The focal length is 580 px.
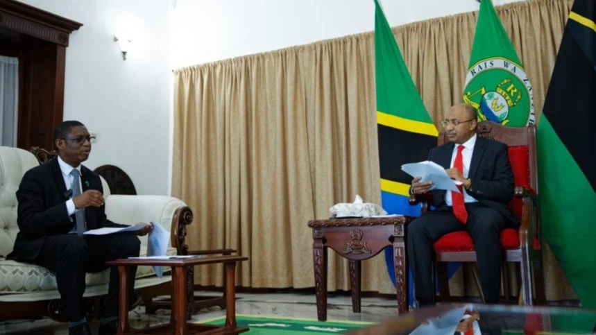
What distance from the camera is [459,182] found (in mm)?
3000

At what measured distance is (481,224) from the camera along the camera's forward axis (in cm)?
283

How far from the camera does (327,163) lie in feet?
15.2

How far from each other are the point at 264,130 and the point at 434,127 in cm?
167

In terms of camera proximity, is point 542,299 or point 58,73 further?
point 58,73

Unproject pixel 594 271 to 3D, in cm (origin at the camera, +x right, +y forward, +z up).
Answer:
(161, 314, -56)

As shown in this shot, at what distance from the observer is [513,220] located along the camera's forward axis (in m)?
2.96

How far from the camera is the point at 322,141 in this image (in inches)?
185

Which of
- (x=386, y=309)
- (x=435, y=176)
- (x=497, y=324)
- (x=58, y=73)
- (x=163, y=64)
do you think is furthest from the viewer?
(x=163, y=64)

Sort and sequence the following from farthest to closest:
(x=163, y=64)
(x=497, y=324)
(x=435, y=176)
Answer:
(x=163, y=64) → (x=435, y=176) → (x=497, y=324)

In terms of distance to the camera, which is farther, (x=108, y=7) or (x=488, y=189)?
(x=108, y=7)

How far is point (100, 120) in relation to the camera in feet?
16.1

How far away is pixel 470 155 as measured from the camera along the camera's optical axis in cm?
327

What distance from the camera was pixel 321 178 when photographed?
4.65 metres

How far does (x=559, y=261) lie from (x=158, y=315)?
2455 mm

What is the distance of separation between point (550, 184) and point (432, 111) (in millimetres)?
1105

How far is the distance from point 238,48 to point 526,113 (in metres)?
2.76

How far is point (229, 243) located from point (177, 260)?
2734mm

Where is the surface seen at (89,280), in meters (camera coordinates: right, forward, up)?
(-1.05, 2.92, -0.57)

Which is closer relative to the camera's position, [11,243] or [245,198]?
[11,243]

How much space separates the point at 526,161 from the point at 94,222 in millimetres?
2430

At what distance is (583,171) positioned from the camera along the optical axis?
3.24 meters

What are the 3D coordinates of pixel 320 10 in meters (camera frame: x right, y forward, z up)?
(0.19, 4.90, 1.33)
